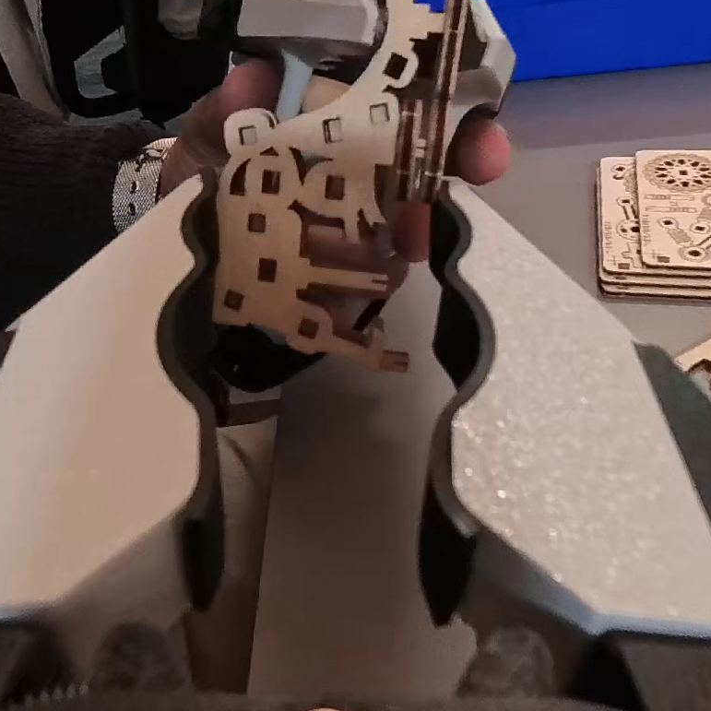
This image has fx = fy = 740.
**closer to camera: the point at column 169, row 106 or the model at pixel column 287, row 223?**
The model at pixel column 287, row 223.

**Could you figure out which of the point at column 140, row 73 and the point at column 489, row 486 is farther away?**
The point at column 140, row 73.

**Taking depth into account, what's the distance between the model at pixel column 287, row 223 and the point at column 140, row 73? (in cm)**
Approx. 102.0 cm.

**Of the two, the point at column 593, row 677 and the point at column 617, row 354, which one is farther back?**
The point at column 617, row 354.

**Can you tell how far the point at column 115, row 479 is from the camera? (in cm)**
Approx. 7.6 cm.

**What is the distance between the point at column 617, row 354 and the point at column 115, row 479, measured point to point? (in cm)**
Approx. 5.9 cm.

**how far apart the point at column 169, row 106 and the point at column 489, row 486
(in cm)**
Approx. 111.5 cm.

